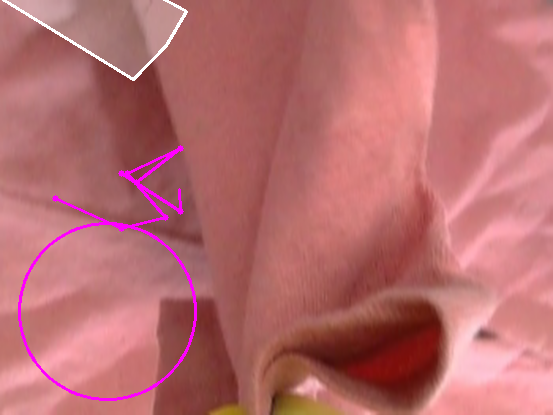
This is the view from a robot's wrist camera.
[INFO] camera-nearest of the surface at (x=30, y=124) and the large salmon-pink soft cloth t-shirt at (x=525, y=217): surface at (x=30, y=124)
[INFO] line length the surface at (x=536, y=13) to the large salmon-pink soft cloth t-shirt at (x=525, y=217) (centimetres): 8.9
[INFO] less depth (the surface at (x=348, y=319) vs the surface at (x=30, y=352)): surface at (x=348, y=319)
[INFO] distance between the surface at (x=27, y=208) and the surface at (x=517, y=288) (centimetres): 21.6
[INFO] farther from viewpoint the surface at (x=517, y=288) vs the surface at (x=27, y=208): surface at (x=517, y=288)
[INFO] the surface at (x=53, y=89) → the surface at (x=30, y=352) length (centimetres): 9.3
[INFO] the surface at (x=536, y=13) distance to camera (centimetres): 25.9
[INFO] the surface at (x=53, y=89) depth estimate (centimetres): 20.5
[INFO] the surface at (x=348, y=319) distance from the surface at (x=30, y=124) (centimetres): 14.3
